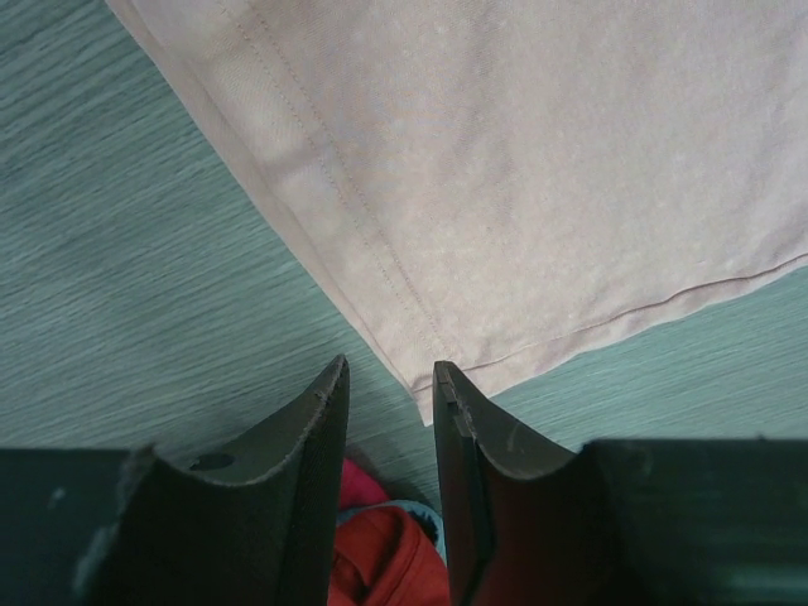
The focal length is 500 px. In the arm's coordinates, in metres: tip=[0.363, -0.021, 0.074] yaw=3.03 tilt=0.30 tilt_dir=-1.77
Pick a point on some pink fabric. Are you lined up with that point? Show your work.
Pink fabric: pixel (360, 491)
Going straight down, the gripper lands at: (391, 269)
Error right in the picture ≈ -0.017 m
Error up in the picture ≈ -0.129 m
Picture right, in the arm's axes = (cos(yaw), sin(yaw)) = (cos(3.03), sin(3.03)) = (-0.994, 0.111)
Picture up, in the arm's axes = (-sin(yaw), cos(yaw)) = (-0.111, -0.994)
Move = error right × picture right + error up × picture up = -0.017 × (-0.994, 0.111) + (-0.129) × (-0.111, -0.994) = (0.031, 0.126) m
New position = tip + move = (0.363, -0.021) + (0.031, 0.126) = (0.394, 0.105) m
Distance to move = √(0.031² + 0.126²) = 0.130 m
Lined up (within 0.02 m)? 0.130 ≥ 0.02, so no
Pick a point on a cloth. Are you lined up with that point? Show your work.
Cloth: pixel (520, 183)
Going straight down, the gripper lands at: (391, 269)
Error right in the picture ≈ 0.047 m
Error up in the picture ≈ 0.036 m
Picture right, in the arm's axes = (cos(yaw), sin(yaw)) = (cos(3.03), sin(3.03)) = (-0.994, 0.111)
Picture up, in the arm's axes = (-sin(yaw), cos(yaw)) = (-0.111, -0.994)
Move = error right × picture right + error up × picture up = 0.047 × (-0.994, 0.111) + 0.036 × (-0.111, -0.994) = (-0.051, -0.031) m
New position = tip + move = (0.363, -0.021) + (-0.051, -0.031) = (0.312, -0.052) m
Distance to move = √((-0.051)² + (-0.031)²) = 0.060 m
Lined up (within 0.02 m)? 0.060 ≥ 0.02, so no
